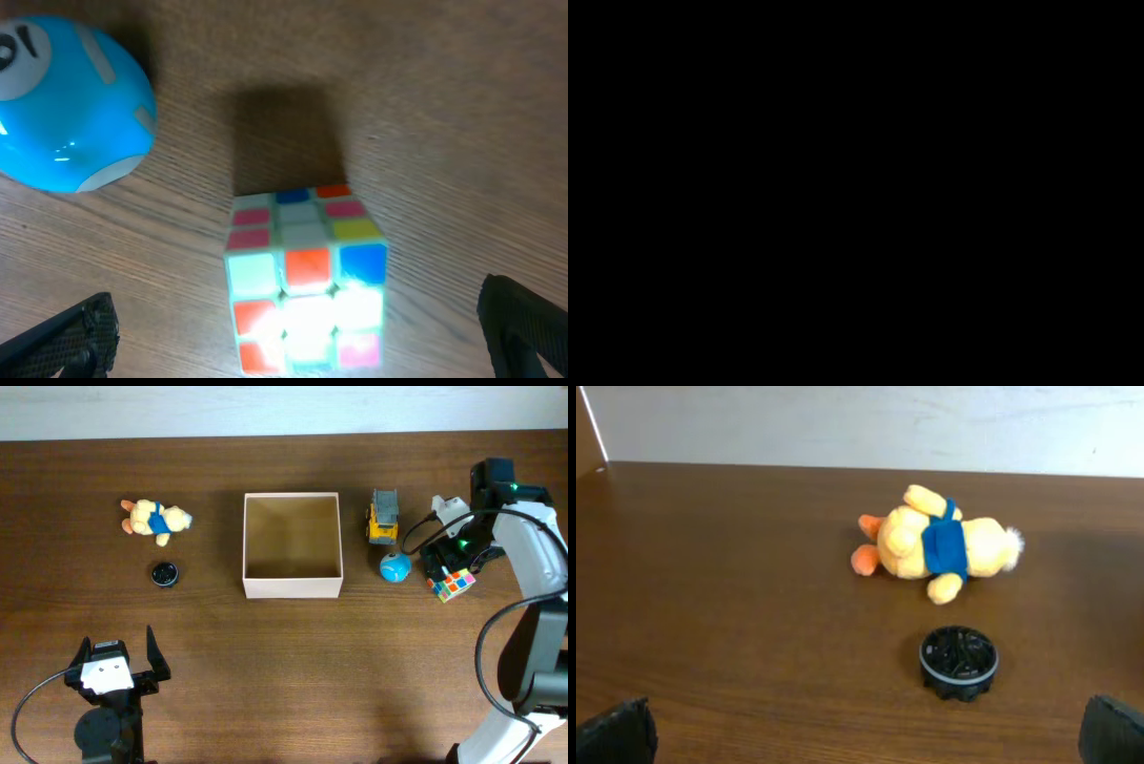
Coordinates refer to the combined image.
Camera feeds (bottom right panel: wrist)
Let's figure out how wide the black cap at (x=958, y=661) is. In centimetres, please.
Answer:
Roughly 5.0 centimetres
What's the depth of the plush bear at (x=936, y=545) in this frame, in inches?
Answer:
Roughly 14.7 inches
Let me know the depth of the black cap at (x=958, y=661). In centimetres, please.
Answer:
Roughly 30.0 centimetres
